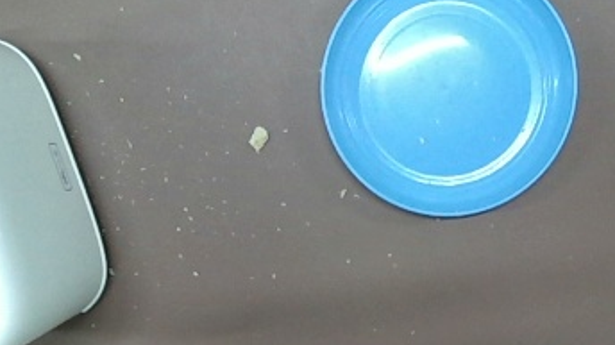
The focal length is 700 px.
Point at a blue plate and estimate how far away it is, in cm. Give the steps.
Position in the image: (451, 61)
Edge pixels: (322, 85), (576, 85)
Size in pixels = 576 - 322 = 254 px
Actual size ≈ 19.6 cm
Distance from the camera = focal length * actual size / size in pixels = 700 * 19.6 / 254 = 54.0 cm
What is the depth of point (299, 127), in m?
0.558
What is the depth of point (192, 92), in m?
0.553
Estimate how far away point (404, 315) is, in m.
0.580
